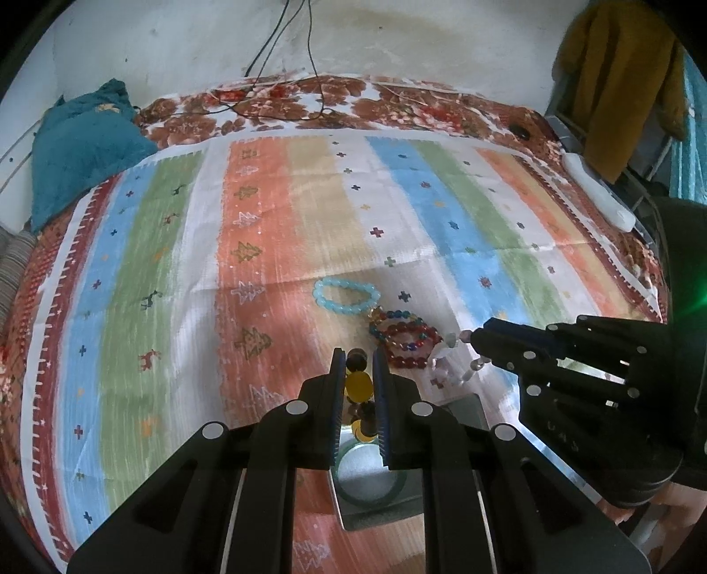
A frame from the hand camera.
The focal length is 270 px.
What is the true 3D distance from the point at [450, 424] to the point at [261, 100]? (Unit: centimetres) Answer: Approximately 85.3cm.
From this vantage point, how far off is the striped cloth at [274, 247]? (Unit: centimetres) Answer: I'd estimate 35.5cm.
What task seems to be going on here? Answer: The gripper seems to be moving beaded bracelets to or from a small tray.
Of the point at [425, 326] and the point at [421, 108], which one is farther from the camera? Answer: It's the point at [421, 108].
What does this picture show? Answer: A black gripper reaches over a colorful striped cloth with several beaded bracelets and a small grey tray on it, with a teal cushion and a brown garment in the background.
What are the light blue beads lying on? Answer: The striped cloth
